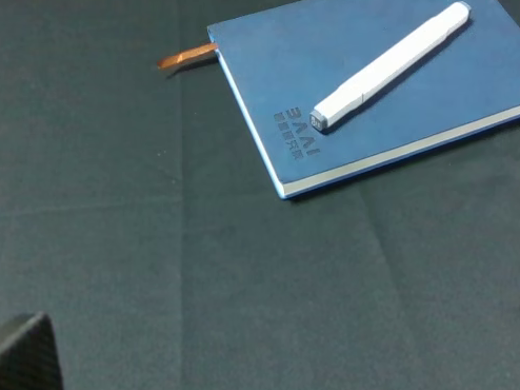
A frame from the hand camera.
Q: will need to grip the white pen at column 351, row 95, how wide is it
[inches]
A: 0.7
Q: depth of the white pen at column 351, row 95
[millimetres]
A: 408
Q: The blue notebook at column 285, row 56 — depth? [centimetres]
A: 44.4
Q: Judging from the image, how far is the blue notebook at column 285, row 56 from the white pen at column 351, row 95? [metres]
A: 0.065
